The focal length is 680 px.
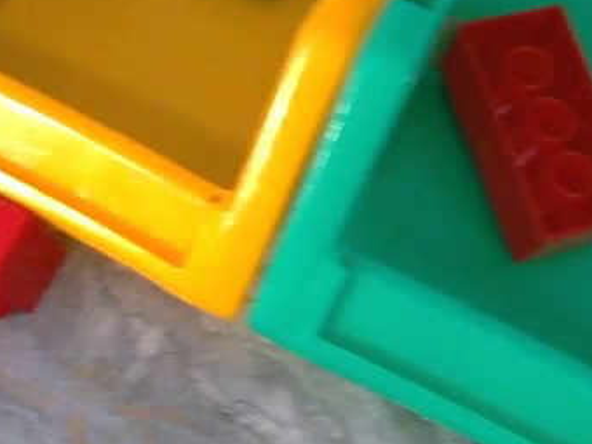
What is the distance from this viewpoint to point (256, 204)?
13.6 centimetres

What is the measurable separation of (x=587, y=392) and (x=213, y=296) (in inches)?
3.17

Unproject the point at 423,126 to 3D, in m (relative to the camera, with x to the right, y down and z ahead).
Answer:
(0.037, -0.027, 0.201)

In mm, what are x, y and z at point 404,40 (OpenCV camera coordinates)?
(19, -31, 120)

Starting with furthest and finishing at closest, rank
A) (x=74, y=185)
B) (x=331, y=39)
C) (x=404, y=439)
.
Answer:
(x=404, y=439) > (x=74, y=185) > (x=331, y=39)

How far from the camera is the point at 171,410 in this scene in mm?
171

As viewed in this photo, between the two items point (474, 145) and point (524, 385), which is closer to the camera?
point (524, 385)

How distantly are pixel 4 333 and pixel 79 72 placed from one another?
0.253 feet

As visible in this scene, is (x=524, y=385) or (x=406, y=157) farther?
(x=406, y=157)

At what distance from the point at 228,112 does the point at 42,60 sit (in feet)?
0.183

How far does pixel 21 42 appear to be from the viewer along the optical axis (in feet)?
0.659

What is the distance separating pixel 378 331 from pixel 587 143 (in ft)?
0.274

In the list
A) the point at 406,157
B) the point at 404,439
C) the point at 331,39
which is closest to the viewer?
the point at 331,39

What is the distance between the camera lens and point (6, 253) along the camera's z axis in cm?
15.1

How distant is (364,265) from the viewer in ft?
0.458

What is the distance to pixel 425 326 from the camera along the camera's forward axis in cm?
13.9

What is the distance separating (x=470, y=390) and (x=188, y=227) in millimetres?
69

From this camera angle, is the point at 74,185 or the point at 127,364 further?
the point at 127,364

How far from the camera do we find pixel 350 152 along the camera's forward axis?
0.125 m

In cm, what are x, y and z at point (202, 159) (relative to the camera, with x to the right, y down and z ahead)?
(-2.6, -1.7, 19.3)

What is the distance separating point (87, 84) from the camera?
0.650 ft

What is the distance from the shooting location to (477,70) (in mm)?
184
